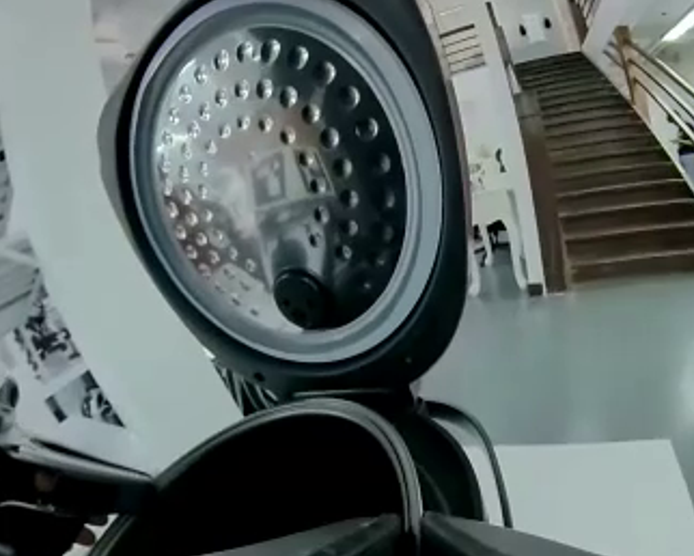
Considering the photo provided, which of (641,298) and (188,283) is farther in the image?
(641,298)

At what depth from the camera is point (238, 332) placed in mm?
262

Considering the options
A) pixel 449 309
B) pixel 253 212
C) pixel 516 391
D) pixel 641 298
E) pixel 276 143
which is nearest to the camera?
pixel 449 309

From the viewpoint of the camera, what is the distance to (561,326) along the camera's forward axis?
1.615 m

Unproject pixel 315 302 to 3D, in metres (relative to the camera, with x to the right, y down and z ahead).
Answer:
(-0.021, 0.016, 0.217)

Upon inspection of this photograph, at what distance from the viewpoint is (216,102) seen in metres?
0.190

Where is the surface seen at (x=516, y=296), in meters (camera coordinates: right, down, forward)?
(1.219, 0.095, 2.163)

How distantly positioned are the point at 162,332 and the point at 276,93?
83.4 cm

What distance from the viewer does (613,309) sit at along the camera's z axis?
153.9 centimetres

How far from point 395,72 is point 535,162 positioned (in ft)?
6.893

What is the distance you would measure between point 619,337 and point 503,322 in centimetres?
73.4

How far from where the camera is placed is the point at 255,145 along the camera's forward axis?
19.2 centimetres

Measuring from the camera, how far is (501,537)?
0.208 feet

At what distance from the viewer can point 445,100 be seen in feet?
0.412

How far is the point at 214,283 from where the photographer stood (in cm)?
26.0

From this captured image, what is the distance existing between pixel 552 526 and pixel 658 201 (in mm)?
2855

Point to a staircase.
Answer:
[611,175]
